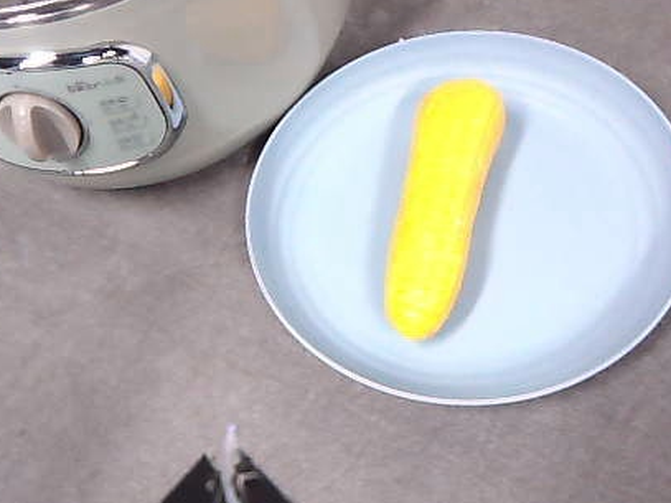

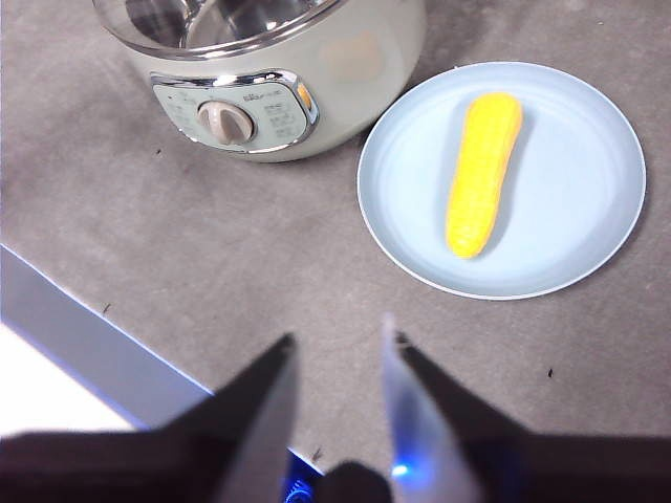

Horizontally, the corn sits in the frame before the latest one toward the right.
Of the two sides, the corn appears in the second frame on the right.
